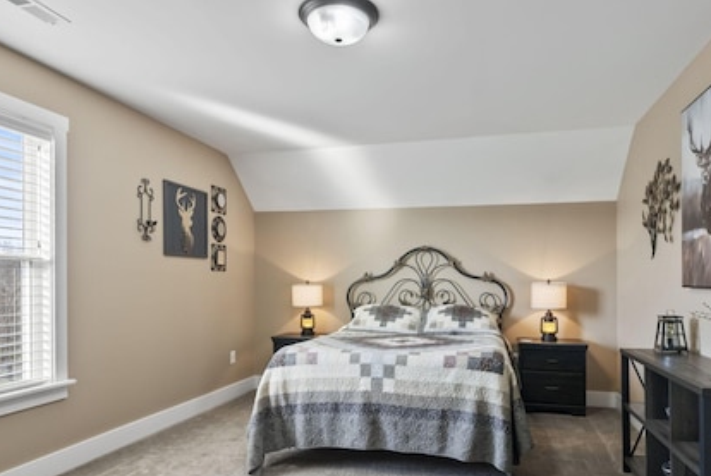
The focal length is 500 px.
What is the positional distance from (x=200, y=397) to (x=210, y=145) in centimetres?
233

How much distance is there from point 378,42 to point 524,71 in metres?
0.98

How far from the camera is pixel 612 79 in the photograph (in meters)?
3.27

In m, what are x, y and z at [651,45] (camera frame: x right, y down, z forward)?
(1.61, -1.03, 2.78)

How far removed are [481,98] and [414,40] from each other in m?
1.05

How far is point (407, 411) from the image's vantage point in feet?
9.82

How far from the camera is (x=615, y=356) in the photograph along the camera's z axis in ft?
15.0

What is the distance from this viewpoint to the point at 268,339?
219 inches

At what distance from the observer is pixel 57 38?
2769 mm

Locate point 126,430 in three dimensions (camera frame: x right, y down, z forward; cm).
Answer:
(-164, 138, 352)

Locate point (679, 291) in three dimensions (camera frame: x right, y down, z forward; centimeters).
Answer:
(199, 33, 303)

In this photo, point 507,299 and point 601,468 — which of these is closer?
point 601,468

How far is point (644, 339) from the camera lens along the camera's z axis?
144 inches

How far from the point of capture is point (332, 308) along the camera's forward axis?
5441 mm

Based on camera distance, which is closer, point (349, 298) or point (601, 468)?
point (601, 468)

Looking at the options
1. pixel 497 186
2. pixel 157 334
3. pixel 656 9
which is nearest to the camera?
pixel 656 9

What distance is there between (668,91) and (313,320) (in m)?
3.67

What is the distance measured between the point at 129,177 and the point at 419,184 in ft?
8.68

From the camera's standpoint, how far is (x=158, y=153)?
4134mm

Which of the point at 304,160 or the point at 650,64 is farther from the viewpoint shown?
the point at 304,160

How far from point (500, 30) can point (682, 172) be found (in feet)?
4.67

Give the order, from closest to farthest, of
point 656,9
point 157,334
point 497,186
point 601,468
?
point 656,9, point 601,468, point 157,334, point 497,186

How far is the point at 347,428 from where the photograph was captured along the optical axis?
3.04 meters
